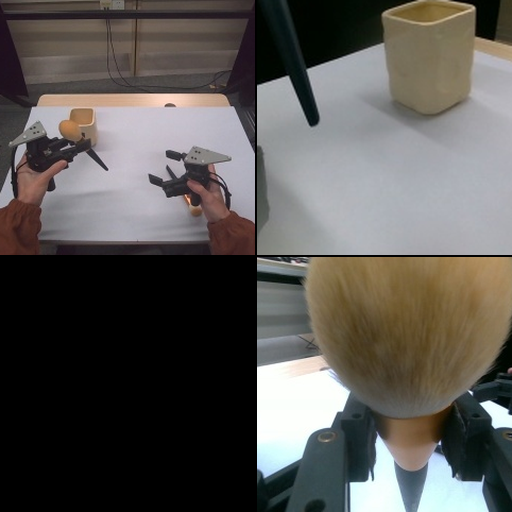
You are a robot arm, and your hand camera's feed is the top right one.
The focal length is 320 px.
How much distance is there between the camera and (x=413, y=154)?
1.044 ft

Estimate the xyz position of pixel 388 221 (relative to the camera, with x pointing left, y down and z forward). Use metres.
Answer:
(-0.003, 0.074, 0.252)

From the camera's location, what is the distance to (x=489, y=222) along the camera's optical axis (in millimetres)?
239

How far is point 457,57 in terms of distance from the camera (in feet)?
1.137

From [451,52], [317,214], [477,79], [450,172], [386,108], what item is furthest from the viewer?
[477,79]

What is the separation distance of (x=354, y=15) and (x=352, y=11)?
0.013m

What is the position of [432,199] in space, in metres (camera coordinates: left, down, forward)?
(-0.040, 0.060, 0.265)

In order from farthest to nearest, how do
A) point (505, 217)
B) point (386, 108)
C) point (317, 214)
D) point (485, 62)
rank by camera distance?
point (485, 62), point (386, 108), point (317, 214), point (505, 217)

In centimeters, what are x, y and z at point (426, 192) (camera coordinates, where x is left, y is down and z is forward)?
(-3.6, 5.5, 27.4)

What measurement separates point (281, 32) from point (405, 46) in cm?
16.4

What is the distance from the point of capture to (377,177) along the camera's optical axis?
0.296 metres

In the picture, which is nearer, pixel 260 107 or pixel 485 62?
pixel 260 107

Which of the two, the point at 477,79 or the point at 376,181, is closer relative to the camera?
the point at 376,181

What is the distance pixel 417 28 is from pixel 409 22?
0.041ft

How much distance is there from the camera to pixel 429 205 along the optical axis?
26.1 centimetres

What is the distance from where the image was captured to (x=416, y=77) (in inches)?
13.77

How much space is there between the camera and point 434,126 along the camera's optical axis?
0.356 meters

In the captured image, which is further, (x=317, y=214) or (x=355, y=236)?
(x=317, y=214)

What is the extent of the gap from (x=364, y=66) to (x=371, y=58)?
2.9cm

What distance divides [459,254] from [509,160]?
0.375 feet

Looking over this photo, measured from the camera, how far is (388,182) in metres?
0.288

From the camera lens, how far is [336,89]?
0.463m

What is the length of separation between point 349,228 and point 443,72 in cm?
18.9
